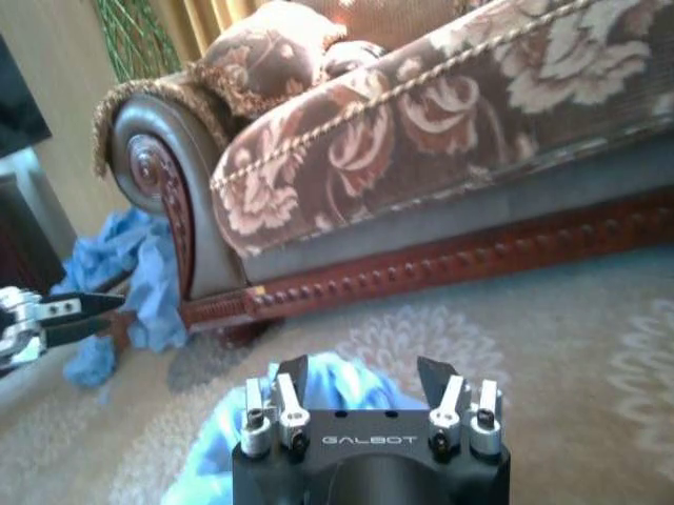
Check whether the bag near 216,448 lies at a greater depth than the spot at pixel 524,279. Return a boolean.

False

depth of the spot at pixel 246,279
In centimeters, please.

95.8 centimeters.

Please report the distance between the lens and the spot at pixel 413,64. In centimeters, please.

61.9 centimeters.

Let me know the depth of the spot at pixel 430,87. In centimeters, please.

60.1 centimeters.

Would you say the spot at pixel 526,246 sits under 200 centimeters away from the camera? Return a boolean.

True

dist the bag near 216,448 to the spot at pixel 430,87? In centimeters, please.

53.2 centimeters.

